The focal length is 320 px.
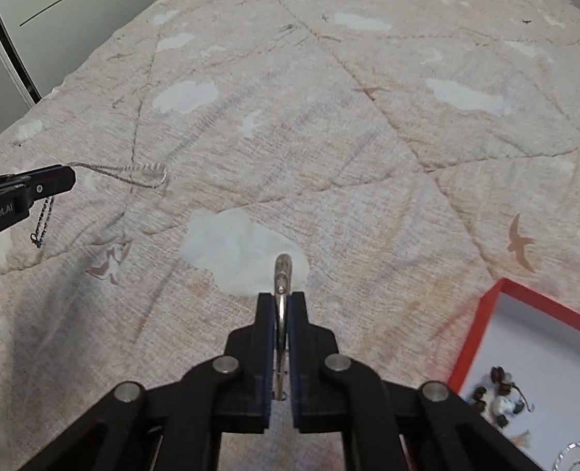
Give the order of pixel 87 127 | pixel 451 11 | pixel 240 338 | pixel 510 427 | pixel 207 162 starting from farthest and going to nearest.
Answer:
pixel 451 11 → pixel 87 127 → pixel 207 162 → pixel 510 427 → pixel 240 338

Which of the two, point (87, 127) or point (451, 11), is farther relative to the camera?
point (451, 11)

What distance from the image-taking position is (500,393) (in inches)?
6.17

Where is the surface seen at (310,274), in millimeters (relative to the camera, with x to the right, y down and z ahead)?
(15, 28, 225)

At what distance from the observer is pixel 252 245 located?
0.24m

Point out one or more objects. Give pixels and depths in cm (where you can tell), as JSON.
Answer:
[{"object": "dark bead bracelet", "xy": [499, 390]}, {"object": "pink bedspread", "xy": [337, 118], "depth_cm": 31.7}, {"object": "chain", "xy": [141, 176]}, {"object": "red-rimmed white jewelry box", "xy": [486, 320], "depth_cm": 15.6}, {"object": "silver bangle", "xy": [282, 278]}]

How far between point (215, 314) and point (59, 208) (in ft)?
0.77

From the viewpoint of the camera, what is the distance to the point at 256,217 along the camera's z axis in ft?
0.84

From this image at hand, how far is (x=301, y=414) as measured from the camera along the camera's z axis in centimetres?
6.6

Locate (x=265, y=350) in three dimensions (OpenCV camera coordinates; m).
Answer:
(-0.007, 0.032, 0.085)

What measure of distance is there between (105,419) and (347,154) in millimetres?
276

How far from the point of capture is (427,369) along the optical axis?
0.571 feet

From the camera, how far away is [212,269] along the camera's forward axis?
23.6 centimetres

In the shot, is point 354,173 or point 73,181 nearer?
point 73,181

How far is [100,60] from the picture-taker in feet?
1.84

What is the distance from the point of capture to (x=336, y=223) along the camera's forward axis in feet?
0.81

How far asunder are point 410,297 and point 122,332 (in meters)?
0.21

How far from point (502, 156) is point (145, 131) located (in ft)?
1.35
